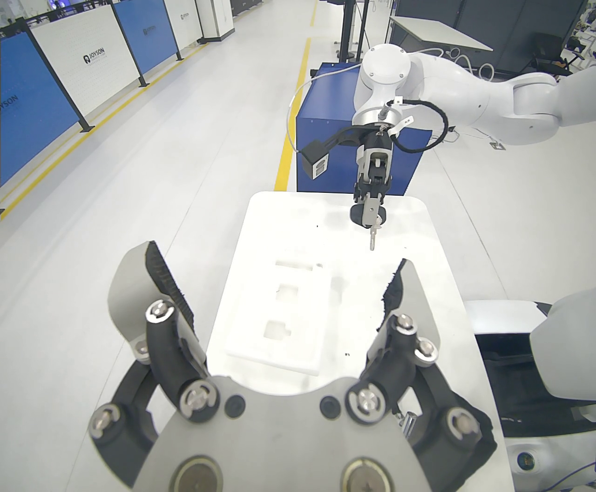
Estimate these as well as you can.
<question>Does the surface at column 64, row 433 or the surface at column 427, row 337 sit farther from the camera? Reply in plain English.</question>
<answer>The farther one is the surface at column 64, row 433.</answer>
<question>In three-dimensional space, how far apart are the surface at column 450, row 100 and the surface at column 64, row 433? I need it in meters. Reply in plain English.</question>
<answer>That's roughly 1.72m.</answer>
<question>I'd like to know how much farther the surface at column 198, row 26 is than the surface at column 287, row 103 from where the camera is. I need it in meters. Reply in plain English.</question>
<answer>My estimate is 1.90m.</answer>
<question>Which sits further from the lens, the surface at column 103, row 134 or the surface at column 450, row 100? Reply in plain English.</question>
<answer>The surface at column 103, row 134 is further away.</answer>
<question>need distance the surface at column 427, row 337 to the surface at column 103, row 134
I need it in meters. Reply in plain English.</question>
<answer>Roughly 3.52m.</answer>
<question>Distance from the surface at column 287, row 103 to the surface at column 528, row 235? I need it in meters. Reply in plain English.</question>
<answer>Roughly 2.65m in a straight line.</answer>
